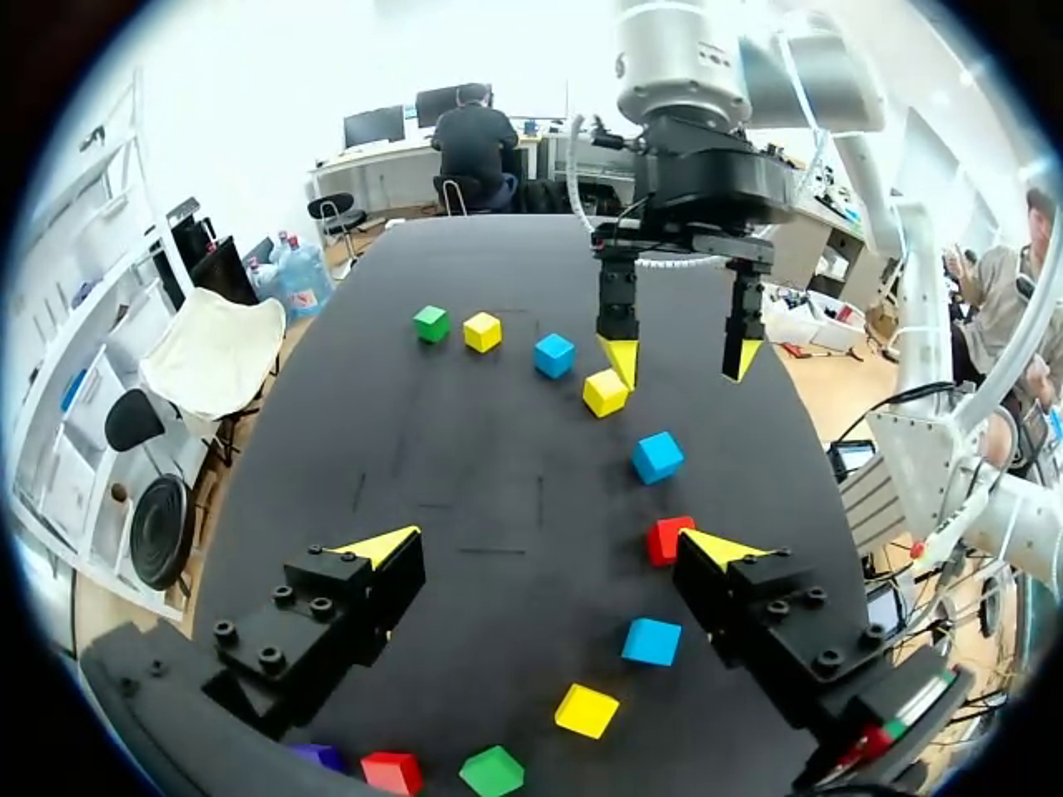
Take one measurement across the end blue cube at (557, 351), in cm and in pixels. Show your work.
Actual size ≈ 4.3 cm
Endpoints: (539, 370), (569, 340)
Size in pixels = √((569 − 539)² + (370 − 340)²) = 42 px
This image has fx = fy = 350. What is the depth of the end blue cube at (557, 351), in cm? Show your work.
Distance = focal length × actual size ÷ size in pixels = 350 × 4.3 ÷ 42 = 35.8 cm
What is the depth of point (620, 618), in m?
0.223
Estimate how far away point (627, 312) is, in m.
0.207
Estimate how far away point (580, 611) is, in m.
0.227
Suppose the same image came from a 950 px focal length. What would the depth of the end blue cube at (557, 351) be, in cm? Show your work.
Distance = focal length × actual size ÷ size in pixels = 950 × 4.3 ÷ 42 = 97.3 cm
